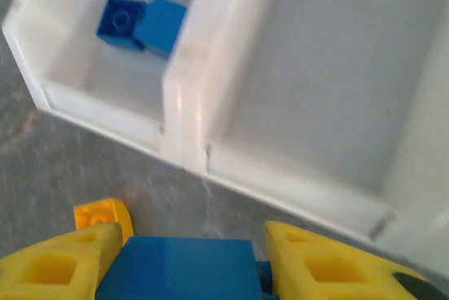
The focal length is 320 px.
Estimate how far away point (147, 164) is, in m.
0.23
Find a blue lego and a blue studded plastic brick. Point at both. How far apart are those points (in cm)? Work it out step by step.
Blue lego: pixel (157, 29), depth ≈ 20.7 cm
Blue studded plastic brick: pixel (121, 15), depth ≈ 23.2 cm
Difference in the image plane ≈ 3.4 cm
Depth difference = 23.2 − 20.7 = 2.5 cm
Distance = √(difference in the image plane² + depth difference²) = √(3.4² + 2.5²) = 4.2 cm
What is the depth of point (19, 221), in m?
0.26
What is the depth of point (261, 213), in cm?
20.4
